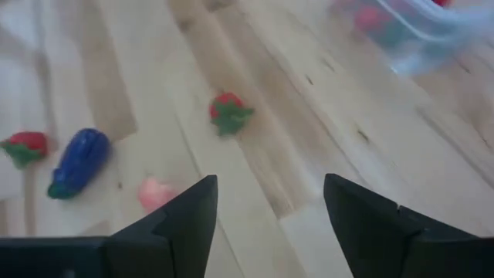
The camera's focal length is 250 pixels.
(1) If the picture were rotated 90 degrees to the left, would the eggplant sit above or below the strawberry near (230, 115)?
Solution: below
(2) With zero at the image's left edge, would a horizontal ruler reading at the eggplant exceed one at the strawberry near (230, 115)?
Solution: no
